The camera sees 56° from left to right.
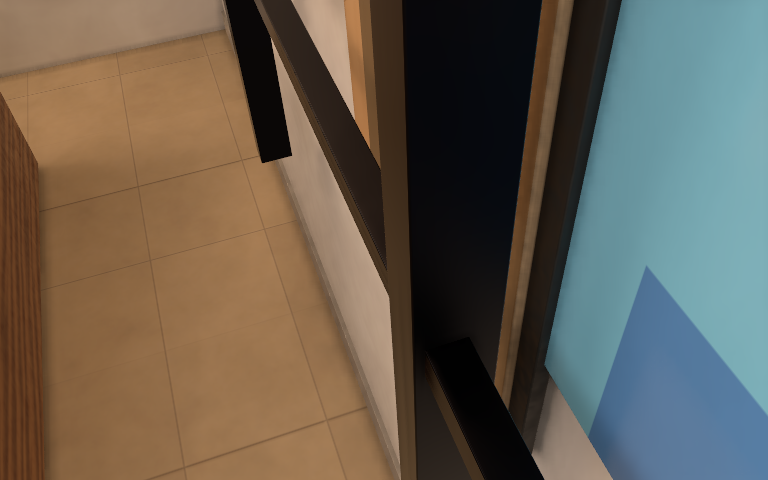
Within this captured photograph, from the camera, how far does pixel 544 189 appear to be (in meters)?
0.542

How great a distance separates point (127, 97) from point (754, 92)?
11.624 feet

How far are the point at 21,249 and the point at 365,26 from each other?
2.132 m

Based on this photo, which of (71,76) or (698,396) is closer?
(698,396)

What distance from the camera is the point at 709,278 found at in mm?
394

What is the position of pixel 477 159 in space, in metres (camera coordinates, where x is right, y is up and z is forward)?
(0.059, 0.051, 0.451)

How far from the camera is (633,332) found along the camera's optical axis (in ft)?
1.614

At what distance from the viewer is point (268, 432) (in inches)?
88.16

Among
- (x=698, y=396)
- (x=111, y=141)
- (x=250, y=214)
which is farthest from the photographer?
(x=111, y=141)

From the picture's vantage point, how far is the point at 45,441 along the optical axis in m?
2.254

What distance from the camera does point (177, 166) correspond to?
3.134 metres

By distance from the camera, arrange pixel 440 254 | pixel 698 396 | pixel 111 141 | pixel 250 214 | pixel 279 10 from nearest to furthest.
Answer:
pixel 698 396
pixel 440 254
pixel 279 10
pixel 250 214
pixel 111 141

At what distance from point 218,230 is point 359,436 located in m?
1.080

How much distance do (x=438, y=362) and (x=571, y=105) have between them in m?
0.230

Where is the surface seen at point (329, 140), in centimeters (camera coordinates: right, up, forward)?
(-5.9, 10.8, 77.5)

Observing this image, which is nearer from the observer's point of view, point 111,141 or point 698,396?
point 698,396

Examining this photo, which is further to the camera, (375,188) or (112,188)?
(112,188)

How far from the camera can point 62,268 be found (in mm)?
2753

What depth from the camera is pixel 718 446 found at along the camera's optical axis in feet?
1.414

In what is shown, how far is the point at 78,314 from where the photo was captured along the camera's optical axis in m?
2.595

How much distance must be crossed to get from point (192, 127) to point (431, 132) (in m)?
3.073

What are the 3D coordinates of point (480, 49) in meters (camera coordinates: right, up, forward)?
(0.053, 0.104, 0.392)

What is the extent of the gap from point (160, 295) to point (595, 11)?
96.19 inches
